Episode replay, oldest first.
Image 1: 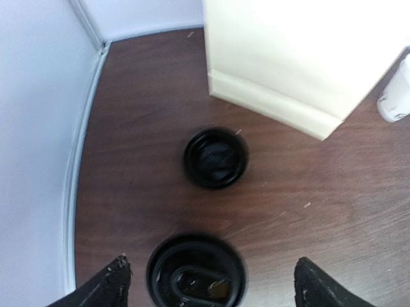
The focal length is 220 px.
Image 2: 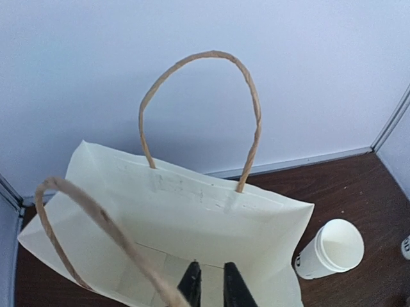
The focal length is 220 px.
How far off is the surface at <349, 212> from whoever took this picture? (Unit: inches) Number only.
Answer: 18
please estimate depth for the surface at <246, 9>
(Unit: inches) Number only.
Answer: 10
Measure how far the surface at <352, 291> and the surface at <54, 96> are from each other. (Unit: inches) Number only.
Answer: 27
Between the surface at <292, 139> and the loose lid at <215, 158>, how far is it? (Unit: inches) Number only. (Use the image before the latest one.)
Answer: 5
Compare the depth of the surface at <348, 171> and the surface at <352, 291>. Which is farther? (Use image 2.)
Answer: surface at <348, 171>
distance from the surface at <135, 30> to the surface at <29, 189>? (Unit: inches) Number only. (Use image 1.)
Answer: 17
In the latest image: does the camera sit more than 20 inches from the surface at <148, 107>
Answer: No
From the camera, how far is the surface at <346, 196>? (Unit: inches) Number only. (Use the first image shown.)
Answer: 11
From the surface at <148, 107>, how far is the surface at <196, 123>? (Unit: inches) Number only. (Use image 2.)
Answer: 4
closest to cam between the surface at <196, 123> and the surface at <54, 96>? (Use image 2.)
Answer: surface at <54, 96>
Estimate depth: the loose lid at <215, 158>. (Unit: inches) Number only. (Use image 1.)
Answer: 12
